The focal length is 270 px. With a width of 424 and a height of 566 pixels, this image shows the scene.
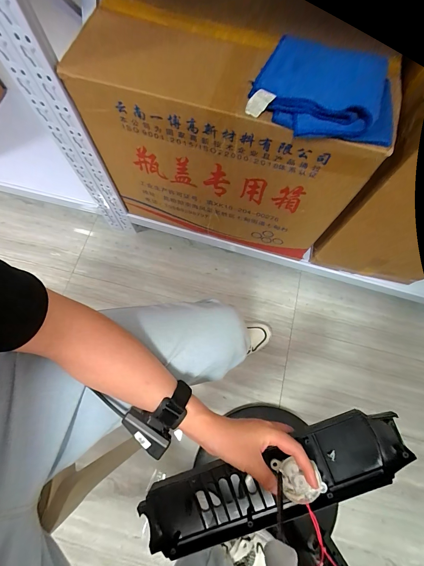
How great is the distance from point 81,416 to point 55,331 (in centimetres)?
14.4

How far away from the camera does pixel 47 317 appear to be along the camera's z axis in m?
0.289

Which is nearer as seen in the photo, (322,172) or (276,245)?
(322,172)

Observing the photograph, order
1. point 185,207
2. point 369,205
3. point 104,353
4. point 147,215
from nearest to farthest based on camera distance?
point 104,353, point 369,205, point 185,207, point 147,215

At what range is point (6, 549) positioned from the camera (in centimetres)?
31.6

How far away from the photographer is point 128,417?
1.175 ft

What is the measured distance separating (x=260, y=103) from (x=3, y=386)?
55.6 cm

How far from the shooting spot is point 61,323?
30.2 centimetres

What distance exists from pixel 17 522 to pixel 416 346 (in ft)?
3.704

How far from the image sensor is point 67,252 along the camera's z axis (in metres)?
1.039

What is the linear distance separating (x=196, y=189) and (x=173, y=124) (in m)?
0.176

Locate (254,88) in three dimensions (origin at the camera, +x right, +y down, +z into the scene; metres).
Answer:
(0.070, -0.322, 0.447)

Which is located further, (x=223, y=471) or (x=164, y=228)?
(x=164, y=228)

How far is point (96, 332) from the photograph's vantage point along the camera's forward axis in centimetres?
32.7

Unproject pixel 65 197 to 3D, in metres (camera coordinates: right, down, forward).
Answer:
(-0.511, -0.299, 0.943)

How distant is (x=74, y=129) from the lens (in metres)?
0.607

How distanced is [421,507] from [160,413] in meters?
0.964

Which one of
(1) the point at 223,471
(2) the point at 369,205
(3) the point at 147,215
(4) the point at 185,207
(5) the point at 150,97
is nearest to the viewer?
(1) the point at 223,471

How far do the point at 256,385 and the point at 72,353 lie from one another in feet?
2.369

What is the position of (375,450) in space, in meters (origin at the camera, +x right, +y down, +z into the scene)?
(0.220, 0.225, 0.364)

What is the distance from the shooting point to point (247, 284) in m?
1.012

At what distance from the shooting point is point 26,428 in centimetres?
34.0

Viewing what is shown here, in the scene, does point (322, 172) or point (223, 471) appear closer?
point (223, 471)
